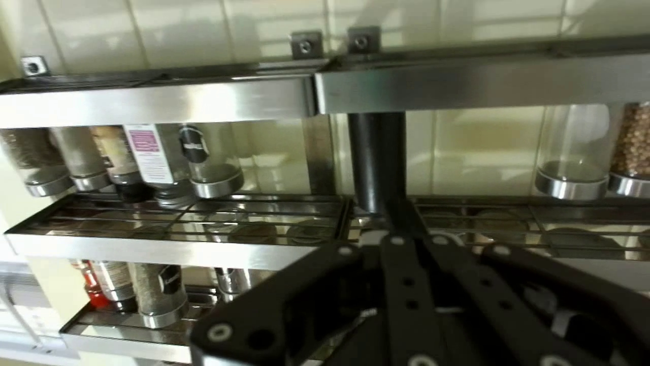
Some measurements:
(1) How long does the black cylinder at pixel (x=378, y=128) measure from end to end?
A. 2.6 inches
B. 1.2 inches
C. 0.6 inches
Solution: A
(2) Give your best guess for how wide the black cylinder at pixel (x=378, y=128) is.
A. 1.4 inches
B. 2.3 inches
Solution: A
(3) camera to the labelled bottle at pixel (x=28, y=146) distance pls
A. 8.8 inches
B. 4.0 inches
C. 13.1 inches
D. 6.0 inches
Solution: C
